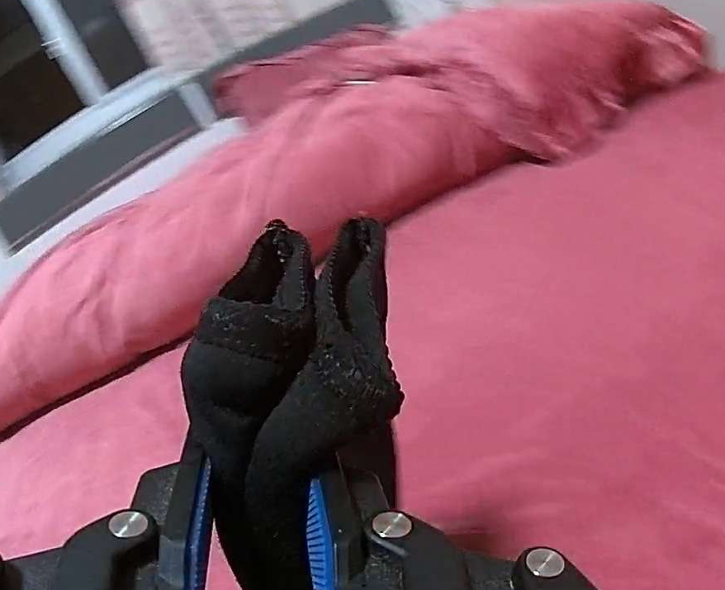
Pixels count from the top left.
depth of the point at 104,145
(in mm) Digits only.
1688
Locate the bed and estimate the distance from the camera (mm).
630,334, 431mm
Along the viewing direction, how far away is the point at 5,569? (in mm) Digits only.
57
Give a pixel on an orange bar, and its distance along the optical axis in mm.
Not in view
